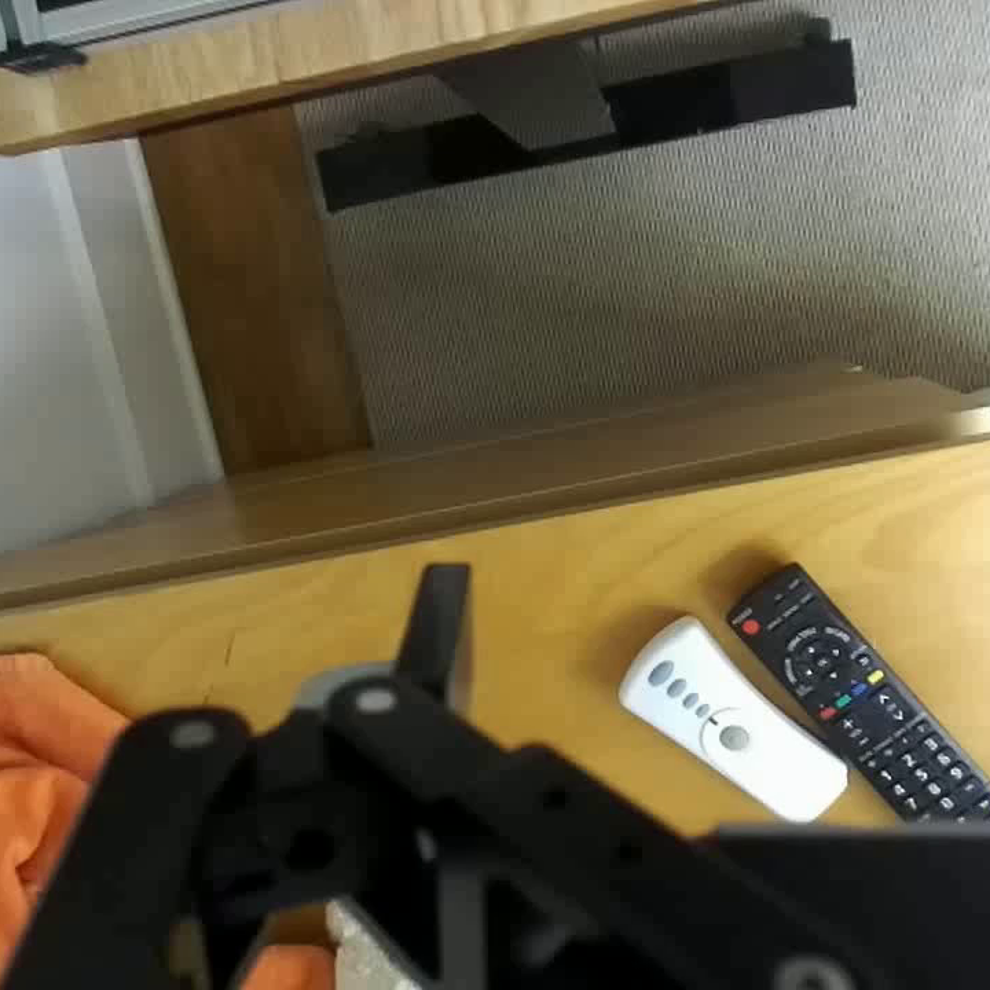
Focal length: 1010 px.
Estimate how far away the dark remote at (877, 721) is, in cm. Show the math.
Real size ≈ 5.0 cm
Edge pixels: (839, 755), (910, 693)
Apparent size = √((910 − 839)² + (755 − 693)²) = 94 px
Depth = focal length × real size ÷ apparent size = 1010 × 5.0 ÷ 94 = 53.7 cm
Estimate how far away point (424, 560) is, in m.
0.580
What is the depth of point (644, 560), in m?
0.562
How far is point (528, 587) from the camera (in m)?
0.574
